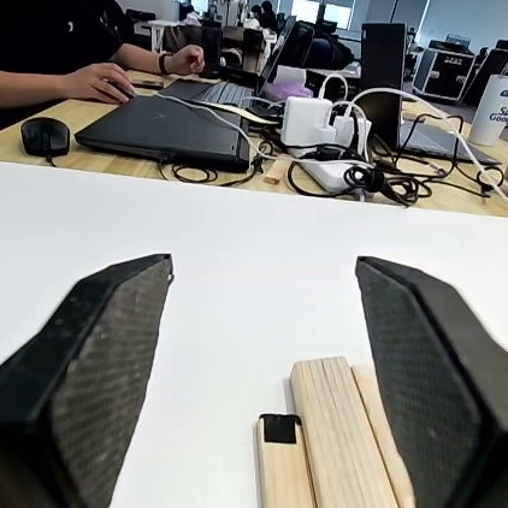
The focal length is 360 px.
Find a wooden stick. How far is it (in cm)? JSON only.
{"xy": [352, 485], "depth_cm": 17.2}
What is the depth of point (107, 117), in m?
0.66
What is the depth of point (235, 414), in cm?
22.1
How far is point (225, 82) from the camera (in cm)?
118.9
